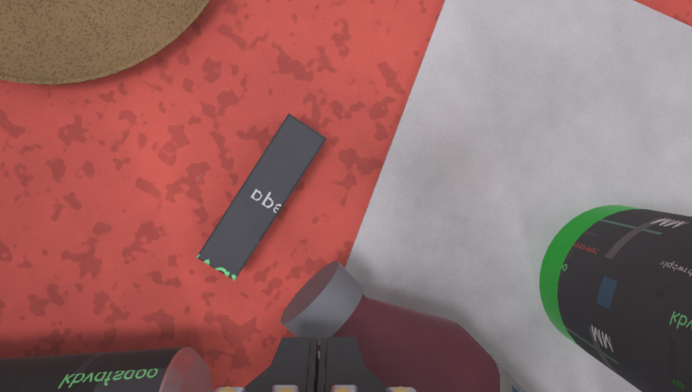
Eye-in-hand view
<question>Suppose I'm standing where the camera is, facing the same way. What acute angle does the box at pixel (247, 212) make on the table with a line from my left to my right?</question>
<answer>57°</answer>
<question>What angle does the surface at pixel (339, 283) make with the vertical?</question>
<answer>40°</answer>
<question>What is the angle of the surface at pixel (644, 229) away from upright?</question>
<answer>0°</answer>
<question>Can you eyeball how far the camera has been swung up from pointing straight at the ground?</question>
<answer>7°</answer>
